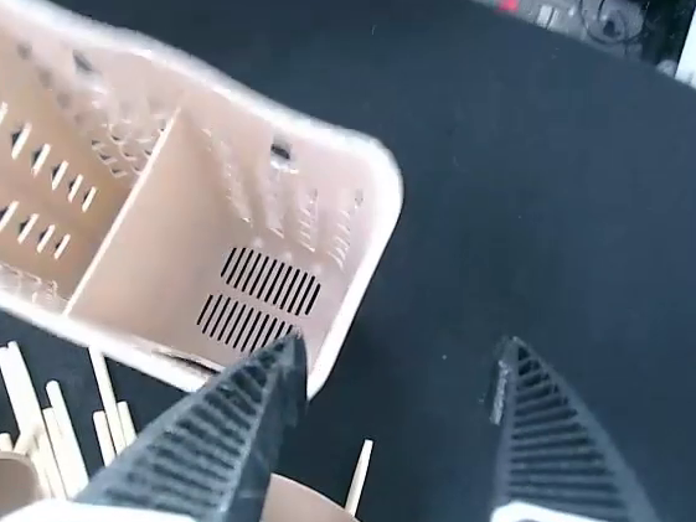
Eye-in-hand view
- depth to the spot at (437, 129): 12.2 inches.
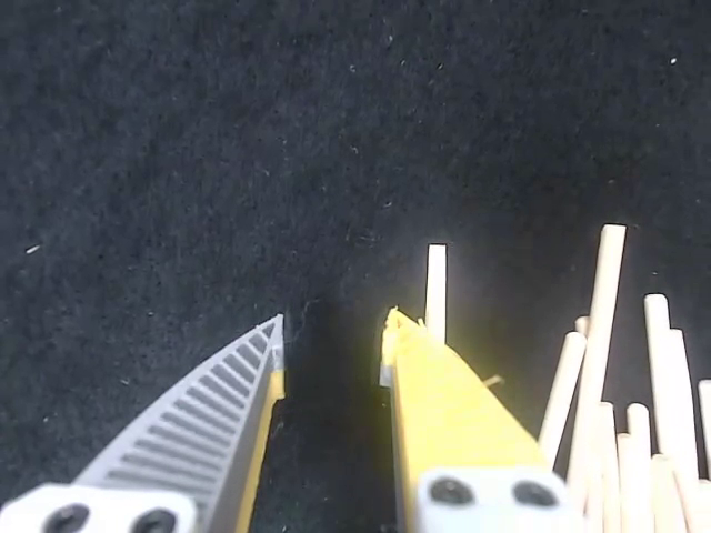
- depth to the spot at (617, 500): 5.5 inches.
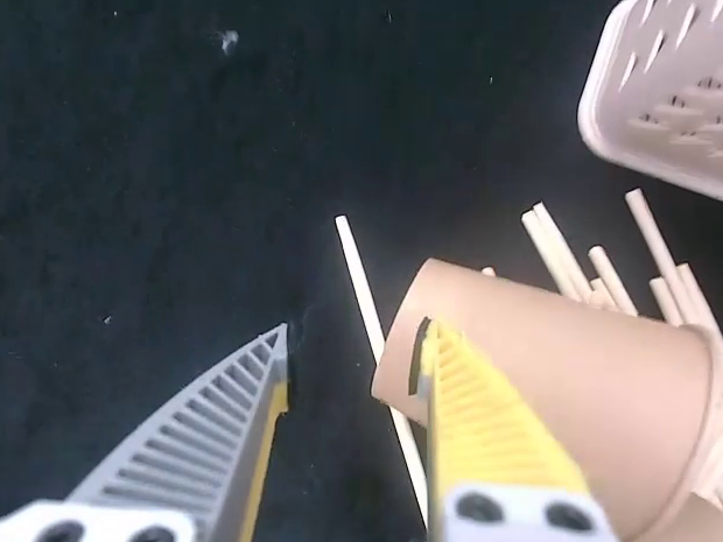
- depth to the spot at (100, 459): 8.0 inches.
